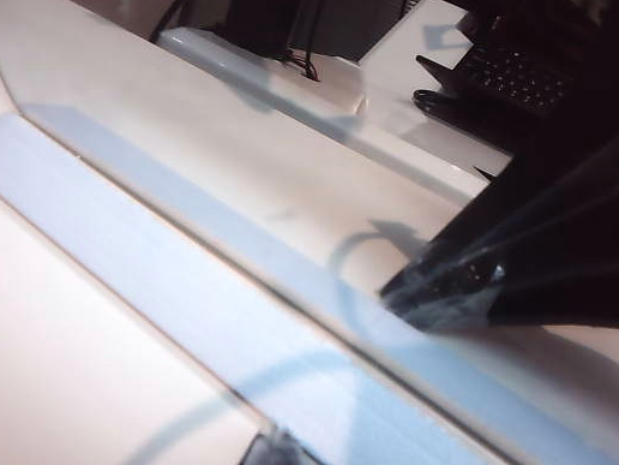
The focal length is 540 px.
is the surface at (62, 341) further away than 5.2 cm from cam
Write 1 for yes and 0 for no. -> 1
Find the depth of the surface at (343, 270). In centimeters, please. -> 11.1
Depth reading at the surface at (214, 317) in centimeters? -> 10.8
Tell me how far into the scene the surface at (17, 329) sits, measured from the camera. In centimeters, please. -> 12.0
